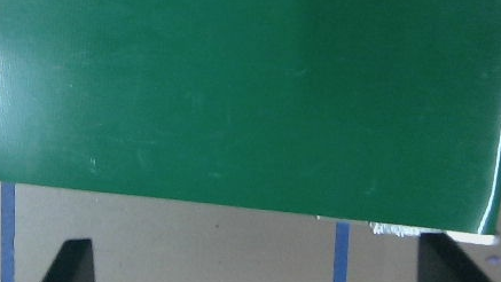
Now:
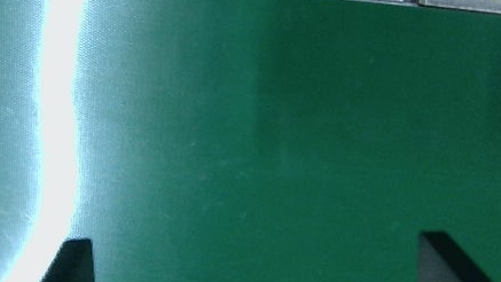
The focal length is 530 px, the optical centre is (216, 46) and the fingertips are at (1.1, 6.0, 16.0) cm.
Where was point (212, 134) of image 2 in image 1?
[267, 57]
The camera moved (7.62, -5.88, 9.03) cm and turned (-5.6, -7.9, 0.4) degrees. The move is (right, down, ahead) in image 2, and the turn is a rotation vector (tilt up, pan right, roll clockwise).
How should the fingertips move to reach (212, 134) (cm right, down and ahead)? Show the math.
In image 1: (267, 57)
Lens distortion: small
With the camera's turn undone = (267, 57) rotated by (5.6, 7.9, -0.4) degrees = (342, 4)
Parallax in x = 342 − 212 = 130 px
Pixels from centre = 342 − 216 = 126 px
Depth = (focal length × move right − pixels from centre × move ahead) ÷ parallax = (530 × 7.62 − 126 × 9.03) ÷ 130 = (4038.6 − 1137.78) ÷ 130 = 2900.82 ÷ 130 = 22.3 cm
Right of the camera = (x − centre x) × depth ÷ focal length = (212 − 216) × 22.3 ÷ 530 = -0.2 cm
Down from the camera = (y − centre y) × depth ÷ focal length = (134 − 46) × 22.3 ÷ 530 = 3.7 cm
From the fingertips = (right, down, depth) − fingertips = (-0.2, 3.7, 22.3) − (1.1, 6.0, 16.0) = (-1.3, -2.3, 6.3) cm
Would closing now pinch that exact spot? no
